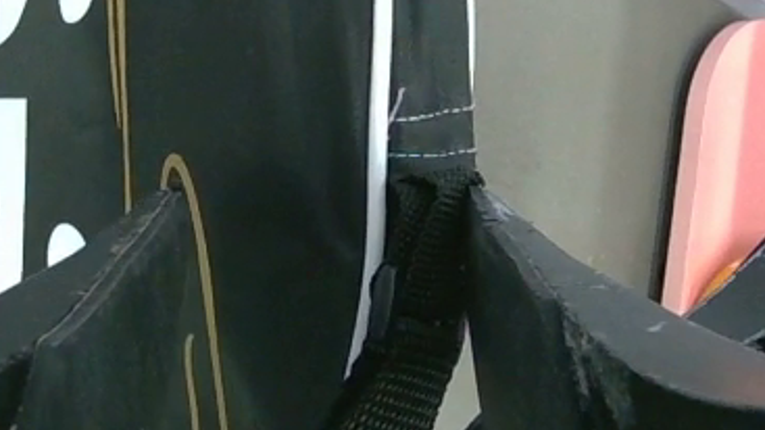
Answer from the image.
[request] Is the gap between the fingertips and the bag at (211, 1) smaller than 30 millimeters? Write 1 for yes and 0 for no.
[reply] 0
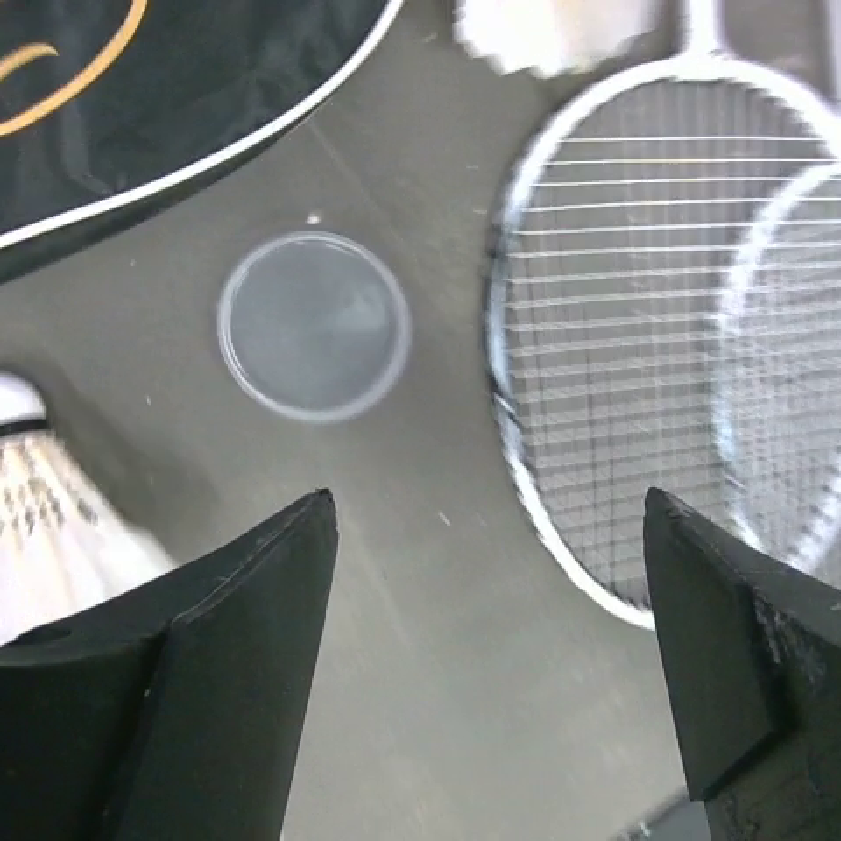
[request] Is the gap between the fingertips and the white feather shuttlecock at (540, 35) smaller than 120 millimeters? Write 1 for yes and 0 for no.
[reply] 0
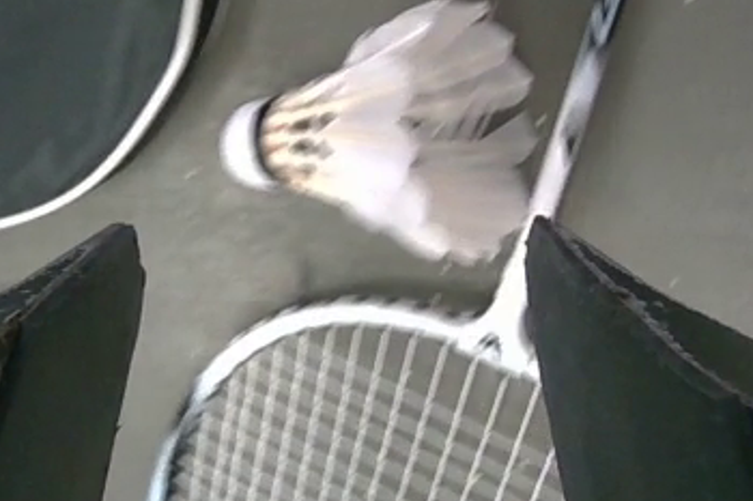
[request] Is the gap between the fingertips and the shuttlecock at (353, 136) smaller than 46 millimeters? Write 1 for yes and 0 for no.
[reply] 0
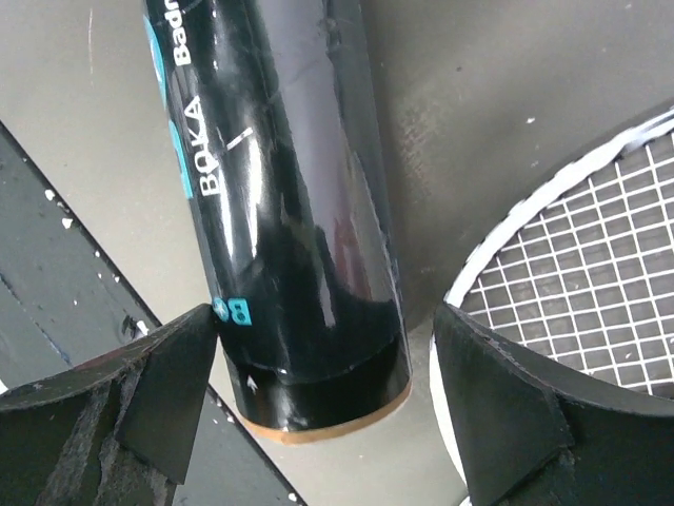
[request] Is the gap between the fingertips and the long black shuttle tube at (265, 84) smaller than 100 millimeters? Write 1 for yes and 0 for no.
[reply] 1
